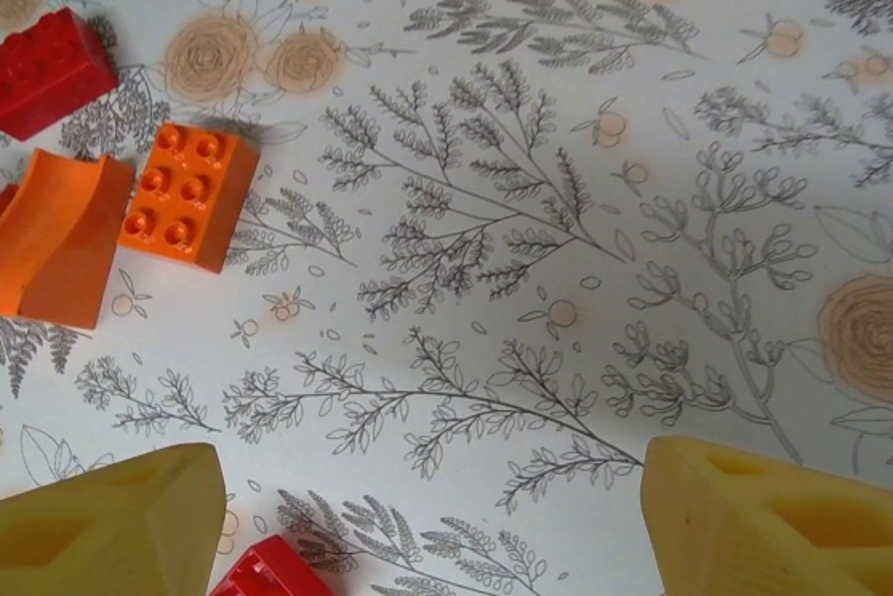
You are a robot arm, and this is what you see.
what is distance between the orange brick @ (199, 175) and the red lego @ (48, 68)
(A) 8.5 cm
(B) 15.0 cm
(A) 8.5 cm
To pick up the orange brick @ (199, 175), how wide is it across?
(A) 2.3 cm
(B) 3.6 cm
(B) 3.6 cm
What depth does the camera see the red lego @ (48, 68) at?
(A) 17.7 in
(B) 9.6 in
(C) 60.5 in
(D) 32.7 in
(B) 9.6 in
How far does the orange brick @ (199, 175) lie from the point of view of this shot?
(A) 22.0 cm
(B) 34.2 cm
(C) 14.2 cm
(A) 22.0 cm
